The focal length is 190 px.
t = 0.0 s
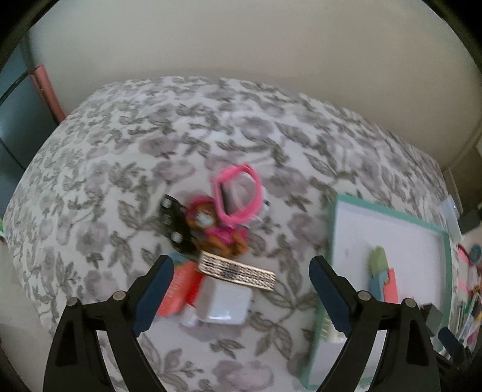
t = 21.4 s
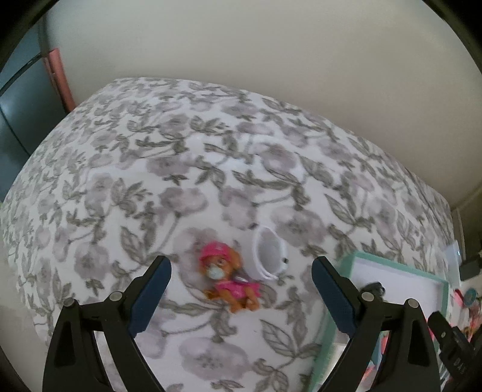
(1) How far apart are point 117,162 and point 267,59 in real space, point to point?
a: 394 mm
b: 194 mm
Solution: a
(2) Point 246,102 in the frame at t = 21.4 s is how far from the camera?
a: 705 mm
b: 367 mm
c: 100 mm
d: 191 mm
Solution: b
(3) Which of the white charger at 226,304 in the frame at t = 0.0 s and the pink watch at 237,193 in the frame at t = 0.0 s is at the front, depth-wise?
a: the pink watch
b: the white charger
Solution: b
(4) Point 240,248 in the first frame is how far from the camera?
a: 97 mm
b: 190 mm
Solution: b
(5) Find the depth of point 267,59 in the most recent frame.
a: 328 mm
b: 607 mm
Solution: a
